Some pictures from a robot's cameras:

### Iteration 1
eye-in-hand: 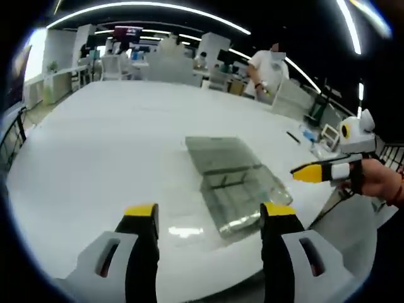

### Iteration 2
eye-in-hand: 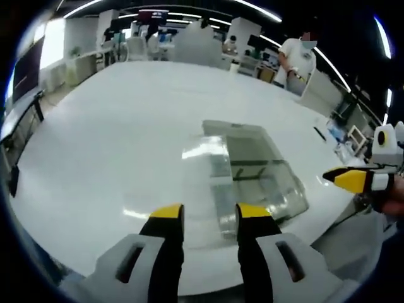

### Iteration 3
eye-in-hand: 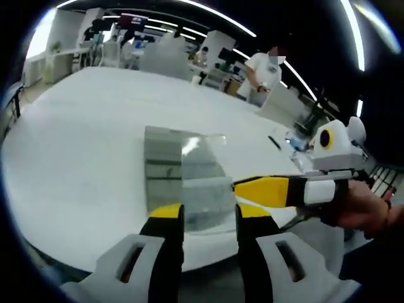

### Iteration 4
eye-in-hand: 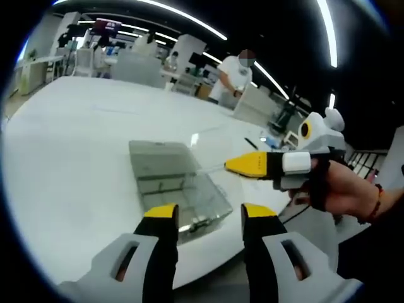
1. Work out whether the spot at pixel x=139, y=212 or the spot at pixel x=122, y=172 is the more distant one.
That's the spot at pixel x=122, y=172.
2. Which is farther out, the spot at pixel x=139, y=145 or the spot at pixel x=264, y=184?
The more distant is the spot at pixel x=264, y=184.
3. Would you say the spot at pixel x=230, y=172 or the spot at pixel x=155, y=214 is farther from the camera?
The spot at pixel x=230, y=172 is more distant.
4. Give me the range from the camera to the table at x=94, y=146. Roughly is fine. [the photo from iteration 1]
25 cm from the camera.
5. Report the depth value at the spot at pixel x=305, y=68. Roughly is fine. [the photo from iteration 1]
324 cm or so.
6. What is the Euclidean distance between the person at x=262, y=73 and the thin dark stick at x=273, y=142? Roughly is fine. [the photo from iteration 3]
approx 108 cm
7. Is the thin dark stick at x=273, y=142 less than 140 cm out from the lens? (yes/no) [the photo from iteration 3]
Yes.
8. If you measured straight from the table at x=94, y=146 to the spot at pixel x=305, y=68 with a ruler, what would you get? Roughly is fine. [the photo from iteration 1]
Best guess: 563 cm.
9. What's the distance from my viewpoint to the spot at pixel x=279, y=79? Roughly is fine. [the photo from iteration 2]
Close to 126 cm.
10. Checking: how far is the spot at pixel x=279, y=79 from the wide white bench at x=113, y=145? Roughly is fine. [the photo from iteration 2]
It's about 165 cm.
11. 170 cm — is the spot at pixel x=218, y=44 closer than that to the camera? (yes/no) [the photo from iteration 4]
No.
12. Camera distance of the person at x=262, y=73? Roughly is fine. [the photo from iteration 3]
It's roughly 133 cm from the lens.
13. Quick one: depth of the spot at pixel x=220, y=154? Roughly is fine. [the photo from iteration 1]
33 cm, roughly.
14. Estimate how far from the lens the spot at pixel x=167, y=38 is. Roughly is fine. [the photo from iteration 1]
It's 166 cm away.
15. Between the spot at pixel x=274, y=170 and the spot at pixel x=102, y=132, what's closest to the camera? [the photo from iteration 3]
Should be the spot at pixel x=102, y=132.
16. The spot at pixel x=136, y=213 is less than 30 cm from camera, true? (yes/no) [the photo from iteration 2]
Yes.
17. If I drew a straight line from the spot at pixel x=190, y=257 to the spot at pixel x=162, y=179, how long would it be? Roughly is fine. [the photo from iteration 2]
About 14 cm.
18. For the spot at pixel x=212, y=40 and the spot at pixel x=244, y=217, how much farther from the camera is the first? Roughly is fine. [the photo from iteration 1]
Approximately 379 cm.
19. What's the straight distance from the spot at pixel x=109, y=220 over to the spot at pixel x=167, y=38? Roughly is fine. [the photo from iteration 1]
It's about 256 cm.
